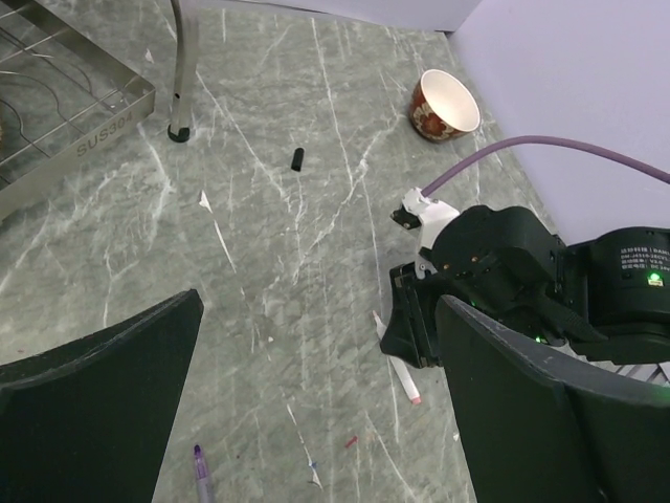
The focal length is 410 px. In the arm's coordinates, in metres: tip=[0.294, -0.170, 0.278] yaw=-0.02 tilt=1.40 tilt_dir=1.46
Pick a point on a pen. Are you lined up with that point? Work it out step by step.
Pen: pixel (201, 474)
Going straight down, the gripper lands at: (190, 401)
Error right in the image: about 0.018 m
Error up in the image: about -0.056 m
Image right, in the arm's axes = (cos(yaw), sin(yaw)) = (cos(-0.02), sin(-0.02)) = (1.000, -0.020)
Image up, in the arm's axes = (-sin(yaw), cos(yaw)) = (0.020, 1.000)
Move = error right * image right + error up * image up = 0.018 * (1.000, -0.020) + (-0.056) * (0.020, 1.000) = (0.017, -0.056) m
Target = tip + move = (0.294, -0.170) + (0.017, -0.056) = (0.311, -0.226) m
Distance to move = sqrt(0.017^2 + (-0.056)^2) = 0.059 m
Lined up (within 0.02 m)? 0.059 >= 0.02, so no
